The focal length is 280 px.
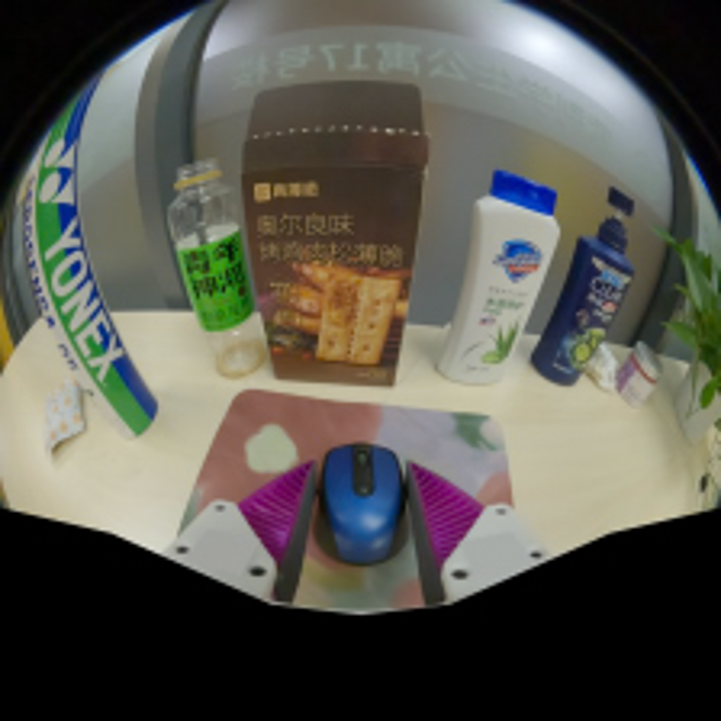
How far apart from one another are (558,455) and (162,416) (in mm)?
395

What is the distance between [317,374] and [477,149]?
0.352 m

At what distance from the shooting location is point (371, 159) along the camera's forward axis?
0.134 m

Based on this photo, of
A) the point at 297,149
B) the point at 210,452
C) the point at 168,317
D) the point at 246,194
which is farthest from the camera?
the point at 168,317

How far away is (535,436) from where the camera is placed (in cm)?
22.7

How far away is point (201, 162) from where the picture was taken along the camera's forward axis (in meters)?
0.149

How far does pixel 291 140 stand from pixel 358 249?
88 millimetres

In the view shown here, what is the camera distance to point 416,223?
16.1 cm

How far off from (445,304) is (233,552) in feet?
1.459

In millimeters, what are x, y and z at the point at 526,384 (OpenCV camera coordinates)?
(185, 28, 276)

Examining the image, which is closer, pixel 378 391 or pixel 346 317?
pixel 346 317

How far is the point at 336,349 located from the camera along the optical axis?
23.9 centimetres

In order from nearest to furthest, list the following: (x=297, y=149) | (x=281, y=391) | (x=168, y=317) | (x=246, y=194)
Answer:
(x=297, y=149)
(x=246, y=194)
(x=281, y=391)
(x=168, y=317)

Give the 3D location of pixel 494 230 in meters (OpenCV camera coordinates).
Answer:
(0.096, -0.094, 0.172)

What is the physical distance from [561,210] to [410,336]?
0.320 metres

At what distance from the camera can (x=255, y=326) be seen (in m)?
0.264

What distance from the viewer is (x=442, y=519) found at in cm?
9.8

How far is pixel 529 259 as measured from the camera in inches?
7.05

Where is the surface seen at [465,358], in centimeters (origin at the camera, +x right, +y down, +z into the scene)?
(9.8, -0.1, 25.3)

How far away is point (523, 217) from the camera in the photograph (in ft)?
0.518

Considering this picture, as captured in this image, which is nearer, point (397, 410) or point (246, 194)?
point (246, 194)

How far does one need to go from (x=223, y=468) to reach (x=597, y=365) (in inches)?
17.17

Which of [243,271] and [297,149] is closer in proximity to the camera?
[297,149]
